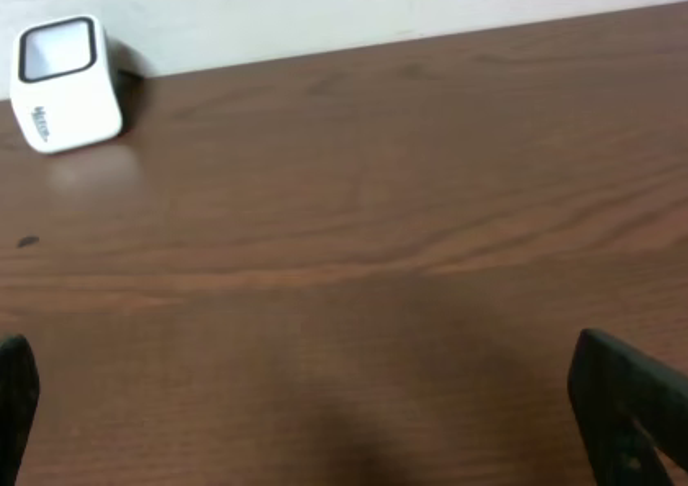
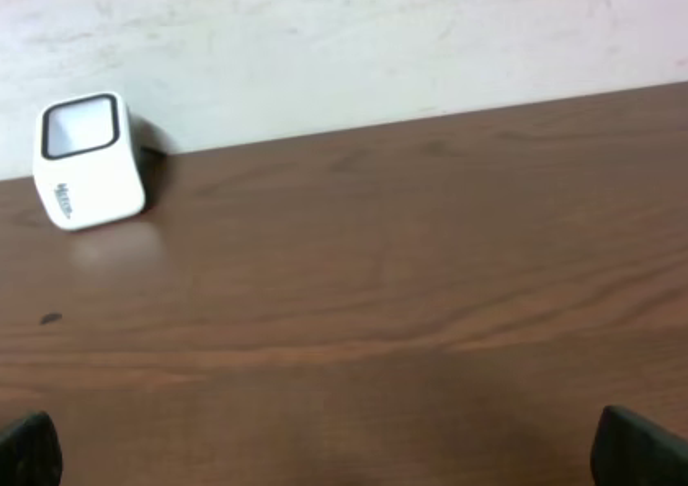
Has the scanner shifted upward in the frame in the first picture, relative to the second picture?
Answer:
yes
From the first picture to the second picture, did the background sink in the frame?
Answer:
yes
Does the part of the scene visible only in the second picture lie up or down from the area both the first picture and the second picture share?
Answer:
up
